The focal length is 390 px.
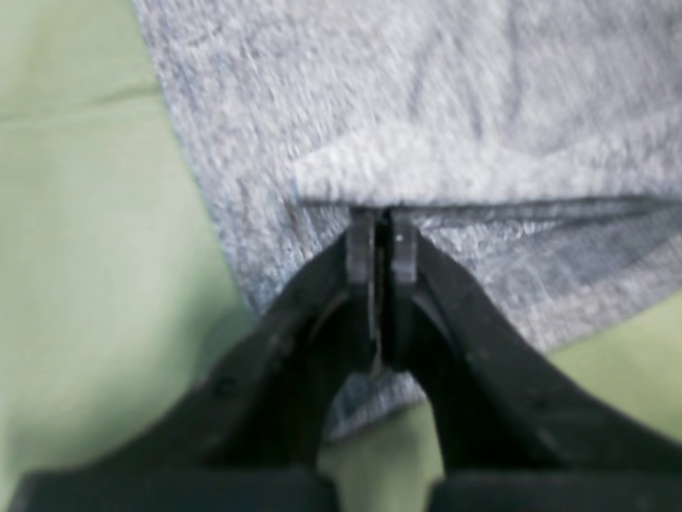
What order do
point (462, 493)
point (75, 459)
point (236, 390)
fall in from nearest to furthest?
point (462, 493) → point (236, 390) → point (75, 459)

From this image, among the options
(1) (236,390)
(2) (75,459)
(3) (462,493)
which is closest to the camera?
(3) (462,493)

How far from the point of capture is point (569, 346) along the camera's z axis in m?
0.16

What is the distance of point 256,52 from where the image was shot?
0.17 metres

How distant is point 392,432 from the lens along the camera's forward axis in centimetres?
15.2

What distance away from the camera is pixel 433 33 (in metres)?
0.17

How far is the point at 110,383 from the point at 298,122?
0.12 metres

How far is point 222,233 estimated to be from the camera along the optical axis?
0.518ft

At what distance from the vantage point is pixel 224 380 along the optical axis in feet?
0.22

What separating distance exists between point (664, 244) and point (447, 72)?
5.38 inches

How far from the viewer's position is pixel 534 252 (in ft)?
0.53

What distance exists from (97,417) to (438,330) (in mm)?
134

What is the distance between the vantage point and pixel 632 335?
166 millimetres

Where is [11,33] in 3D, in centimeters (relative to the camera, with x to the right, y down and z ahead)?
(-13.2, -9.0, 16.9)

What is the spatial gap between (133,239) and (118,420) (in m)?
0.07

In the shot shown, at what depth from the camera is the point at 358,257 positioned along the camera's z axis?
3.56 inches

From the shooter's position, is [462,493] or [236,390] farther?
[236,390]

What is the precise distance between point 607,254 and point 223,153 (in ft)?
0.58

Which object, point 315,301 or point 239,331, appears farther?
point 239,331

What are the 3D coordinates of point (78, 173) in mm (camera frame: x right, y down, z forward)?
(-101, -32, 161)

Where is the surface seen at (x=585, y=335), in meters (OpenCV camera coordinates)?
(0.112, 0.036, 0.165)

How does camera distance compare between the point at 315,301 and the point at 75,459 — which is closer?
the point at 315,301

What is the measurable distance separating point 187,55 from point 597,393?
9.02 inches
